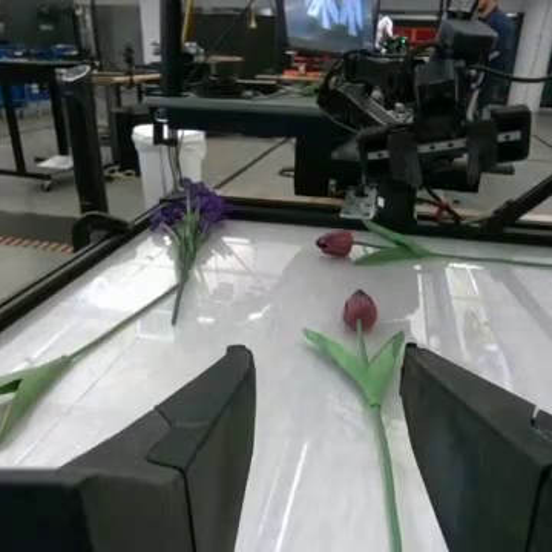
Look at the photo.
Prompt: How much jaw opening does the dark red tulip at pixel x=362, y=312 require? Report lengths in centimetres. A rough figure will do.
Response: approximately 4 cm

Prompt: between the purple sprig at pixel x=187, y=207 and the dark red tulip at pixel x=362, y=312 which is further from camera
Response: the purple sprig

